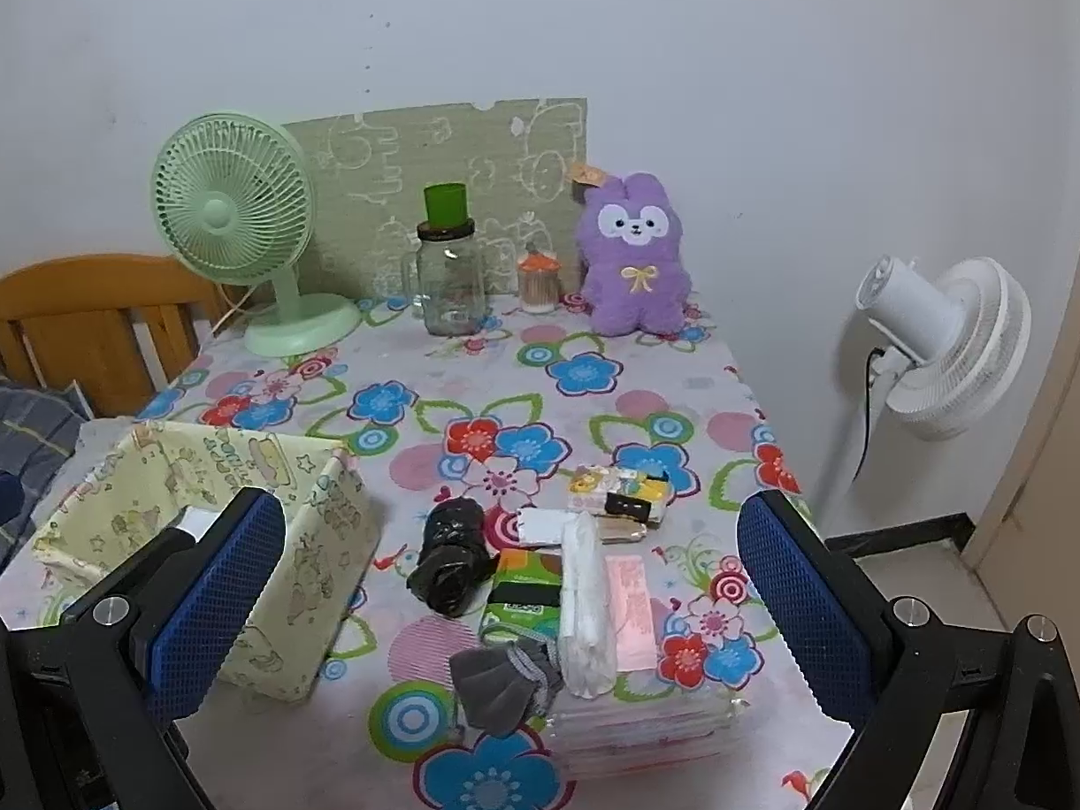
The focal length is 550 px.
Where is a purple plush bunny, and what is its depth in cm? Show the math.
Pixel: (630, 228)
Opposite edges: (585, 261), (679, 251)
Size in the image = √((679 - 585)² + (261 - 251)²) = 95 px
Actual size ≈ 12.3 cm
Distance from the camera = focal length · actual size / size in the image = 550 · 12.3 / 95 = 71.2 cm
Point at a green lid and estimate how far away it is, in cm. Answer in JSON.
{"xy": [443, 196], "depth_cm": 63.6}
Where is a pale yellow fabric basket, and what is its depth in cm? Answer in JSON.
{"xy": [163, 468], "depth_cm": 38.0}
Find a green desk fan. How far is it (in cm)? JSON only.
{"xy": [232, 193], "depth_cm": 53.8}
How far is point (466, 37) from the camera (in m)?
0.660
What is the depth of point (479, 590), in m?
0.349
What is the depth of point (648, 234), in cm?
66.5
